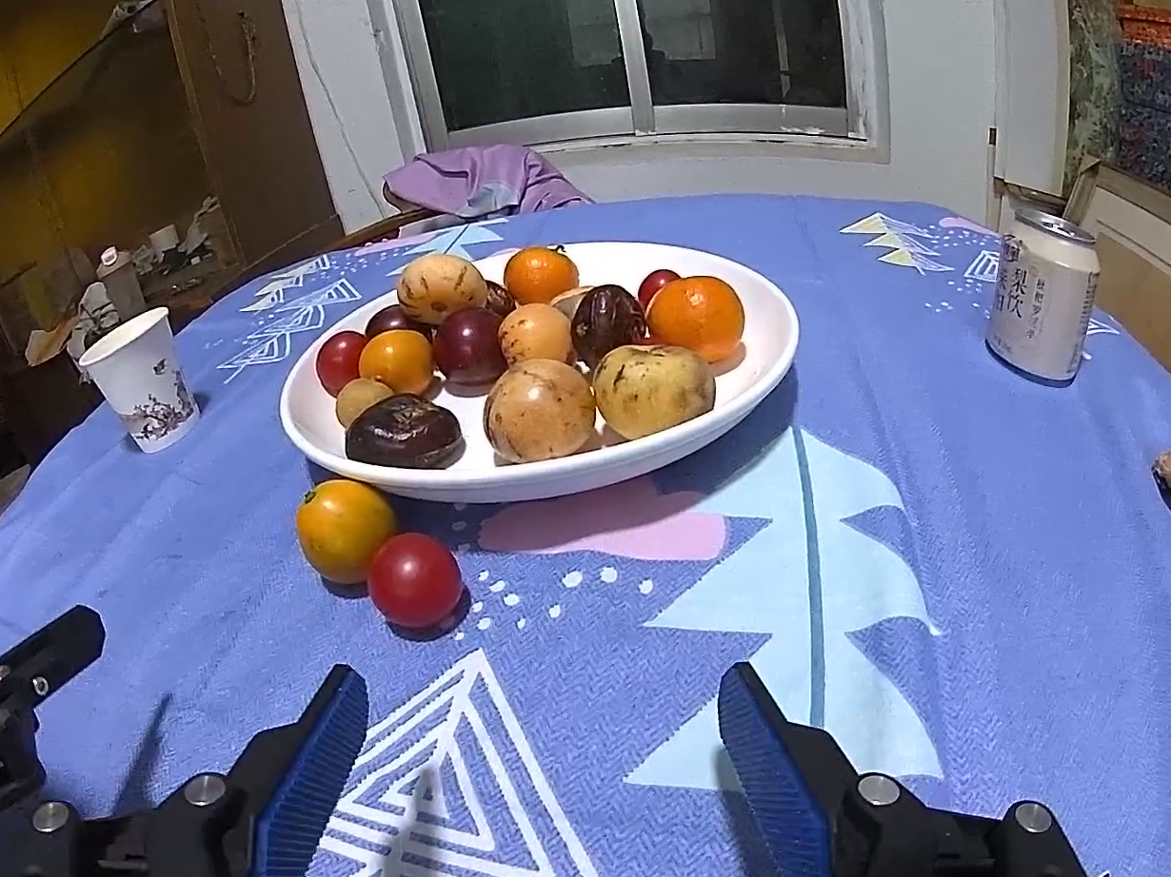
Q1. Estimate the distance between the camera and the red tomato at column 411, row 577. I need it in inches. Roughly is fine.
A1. 7

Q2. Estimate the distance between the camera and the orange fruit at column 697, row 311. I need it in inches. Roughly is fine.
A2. 10

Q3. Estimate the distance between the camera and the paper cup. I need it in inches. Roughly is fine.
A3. 12

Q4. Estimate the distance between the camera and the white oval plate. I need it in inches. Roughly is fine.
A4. 7

